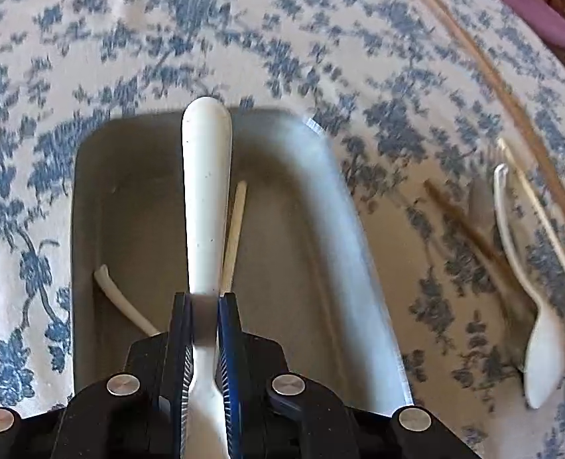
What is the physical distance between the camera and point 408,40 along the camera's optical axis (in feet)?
1.257

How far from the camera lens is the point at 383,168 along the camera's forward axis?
0.277 meters

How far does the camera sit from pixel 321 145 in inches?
7.96

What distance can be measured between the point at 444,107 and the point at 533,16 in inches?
34.75

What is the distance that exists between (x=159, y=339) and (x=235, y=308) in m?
0.024

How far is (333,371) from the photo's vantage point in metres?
0.198

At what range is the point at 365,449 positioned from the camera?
0.240 feet

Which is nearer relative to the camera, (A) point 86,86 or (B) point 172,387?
(B) point 172,387

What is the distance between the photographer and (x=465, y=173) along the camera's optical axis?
11.70 inches

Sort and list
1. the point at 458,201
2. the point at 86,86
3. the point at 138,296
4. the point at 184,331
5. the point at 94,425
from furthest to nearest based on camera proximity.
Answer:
the point at 458,201
the point at 86,86
the point at 138,296
the point at 184,331
the point at 94,425

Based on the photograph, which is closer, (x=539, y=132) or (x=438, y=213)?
(x=438, y=213)

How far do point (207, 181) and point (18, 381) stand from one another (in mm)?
141

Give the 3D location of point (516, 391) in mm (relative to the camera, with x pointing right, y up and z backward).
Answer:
(154, -103, -216)

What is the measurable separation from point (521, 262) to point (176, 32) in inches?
12.93

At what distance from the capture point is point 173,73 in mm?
279

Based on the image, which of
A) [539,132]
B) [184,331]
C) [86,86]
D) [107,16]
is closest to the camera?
[184,331]

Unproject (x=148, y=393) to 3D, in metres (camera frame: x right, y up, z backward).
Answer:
(-0.028, -0.036, -0.080)

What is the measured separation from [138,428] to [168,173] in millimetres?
170

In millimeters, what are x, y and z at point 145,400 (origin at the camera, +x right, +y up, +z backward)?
(-28, -37, -78)

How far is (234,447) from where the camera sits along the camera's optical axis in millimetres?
73

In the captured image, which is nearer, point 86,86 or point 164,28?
point 86,86

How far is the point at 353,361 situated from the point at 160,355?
12.5 centimetres

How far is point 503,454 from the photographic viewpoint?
193 millimetres
